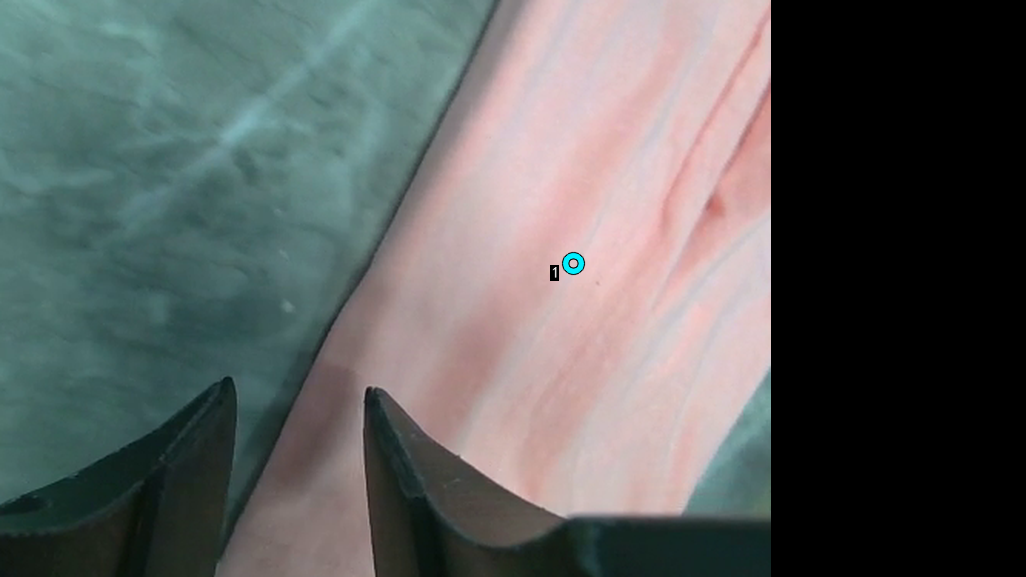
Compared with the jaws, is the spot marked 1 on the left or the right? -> right
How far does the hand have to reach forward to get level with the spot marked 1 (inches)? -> roughly 2.3 inches
